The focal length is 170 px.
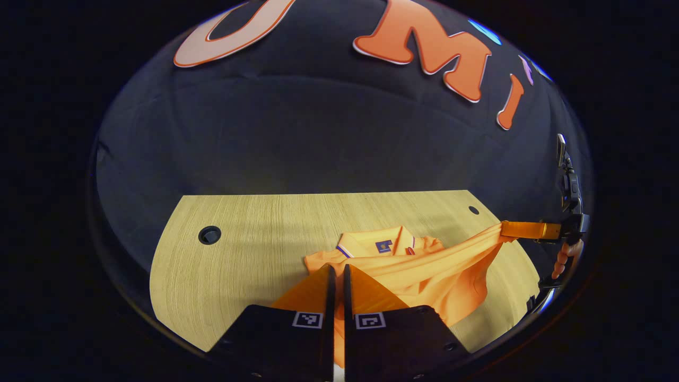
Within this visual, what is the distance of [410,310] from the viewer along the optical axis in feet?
0.199

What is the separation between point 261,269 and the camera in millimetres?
242

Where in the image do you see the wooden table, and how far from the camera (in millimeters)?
[249,250], 269 millimeters

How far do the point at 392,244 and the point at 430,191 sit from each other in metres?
0.338

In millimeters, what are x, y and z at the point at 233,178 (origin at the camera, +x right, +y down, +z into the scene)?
(-248, -44, 343)

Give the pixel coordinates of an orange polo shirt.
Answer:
(424, 265)

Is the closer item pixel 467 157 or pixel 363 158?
pixel 363 158

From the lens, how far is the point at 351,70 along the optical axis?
0.226 meters

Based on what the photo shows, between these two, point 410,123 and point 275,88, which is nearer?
point 275,88

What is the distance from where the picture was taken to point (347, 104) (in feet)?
0.915

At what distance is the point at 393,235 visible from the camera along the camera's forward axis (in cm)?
34.5

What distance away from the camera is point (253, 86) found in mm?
211

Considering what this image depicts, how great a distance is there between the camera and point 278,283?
0.752 ft

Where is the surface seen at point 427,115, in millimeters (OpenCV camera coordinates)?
(208, -211, 319)

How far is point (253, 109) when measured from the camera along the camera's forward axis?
0.245m

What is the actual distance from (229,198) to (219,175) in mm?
76

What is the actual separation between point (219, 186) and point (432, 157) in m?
0.580

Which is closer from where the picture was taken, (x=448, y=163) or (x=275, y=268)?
(x=275, y=268)

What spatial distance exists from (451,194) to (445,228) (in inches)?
9.66
